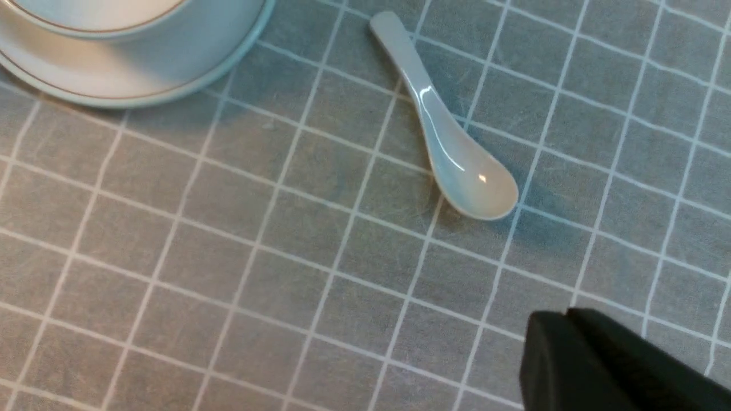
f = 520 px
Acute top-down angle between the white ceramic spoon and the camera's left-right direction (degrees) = 58
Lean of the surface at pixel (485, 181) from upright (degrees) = 63
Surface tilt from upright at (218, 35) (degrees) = 86
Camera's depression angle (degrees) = 83
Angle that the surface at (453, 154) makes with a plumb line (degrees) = 78
